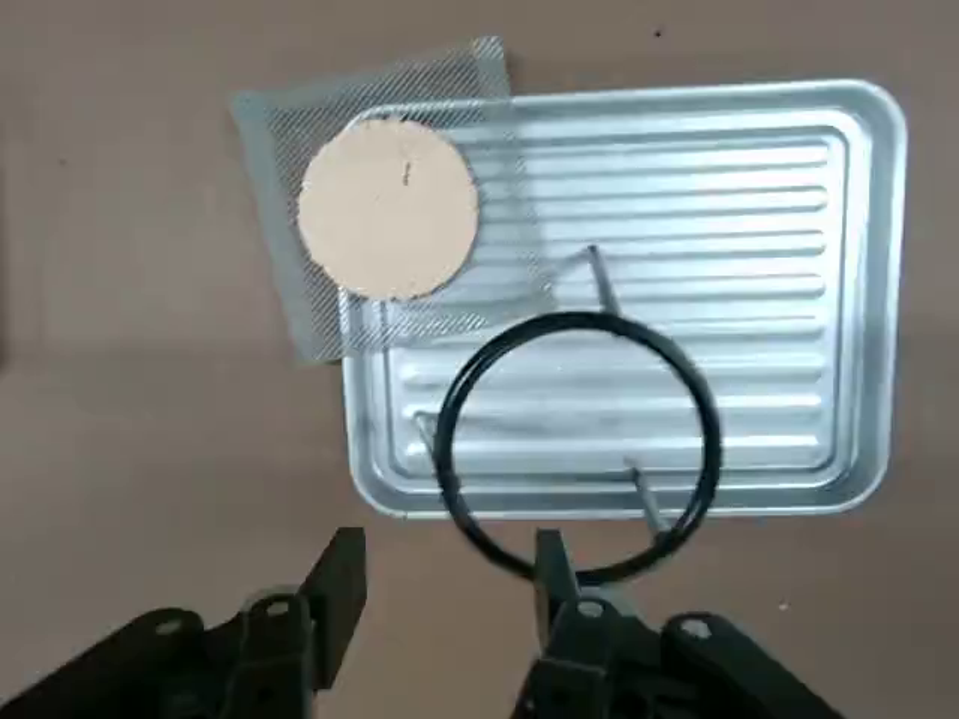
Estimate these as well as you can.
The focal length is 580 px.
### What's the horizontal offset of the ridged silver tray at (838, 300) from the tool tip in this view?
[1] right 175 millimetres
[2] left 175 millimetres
[1] right 175 millimetres

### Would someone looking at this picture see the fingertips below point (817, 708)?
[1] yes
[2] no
[2] no

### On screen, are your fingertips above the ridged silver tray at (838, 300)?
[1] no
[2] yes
[1] no

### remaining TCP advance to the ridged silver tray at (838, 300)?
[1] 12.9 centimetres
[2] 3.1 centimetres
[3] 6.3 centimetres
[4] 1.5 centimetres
[1] 12.9 centimetres

